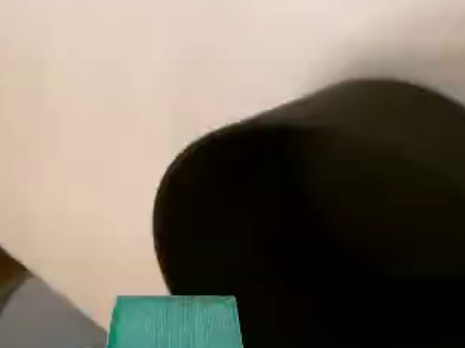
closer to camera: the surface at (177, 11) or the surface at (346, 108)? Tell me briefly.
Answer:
Should be the surface at (346, 108).
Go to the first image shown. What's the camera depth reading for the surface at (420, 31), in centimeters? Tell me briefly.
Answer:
Somewhere near 22cm.
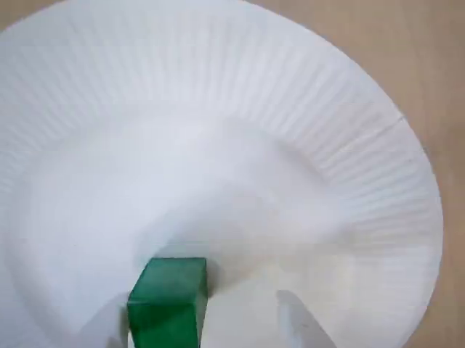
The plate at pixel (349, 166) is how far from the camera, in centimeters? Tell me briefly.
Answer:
Roughly 8cm.
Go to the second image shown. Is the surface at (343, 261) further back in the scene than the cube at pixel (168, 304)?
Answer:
yes
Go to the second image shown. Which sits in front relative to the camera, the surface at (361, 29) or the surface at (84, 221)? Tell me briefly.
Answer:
Looks like the surface at (361, 29).
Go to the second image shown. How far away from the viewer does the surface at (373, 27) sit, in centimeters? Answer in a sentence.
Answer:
That's 7cm.
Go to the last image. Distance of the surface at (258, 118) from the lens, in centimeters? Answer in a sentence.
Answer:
Its depth is about 8cm.
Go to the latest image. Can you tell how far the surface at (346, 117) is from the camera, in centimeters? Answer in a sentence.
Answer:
The surface at (346, 117) sits about 8cm away.
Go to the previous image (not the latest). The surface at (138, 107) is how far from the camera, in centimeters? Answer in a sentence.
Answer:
The camera is 29cm from the surface at (138, 107).
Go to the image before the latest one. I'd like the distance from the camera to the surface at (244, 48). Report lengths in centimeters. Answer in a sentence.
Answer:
It's 25cm away.
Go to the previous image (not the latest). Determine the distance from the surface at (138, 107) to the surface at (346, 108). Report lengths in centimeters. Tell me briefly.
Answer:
13cm
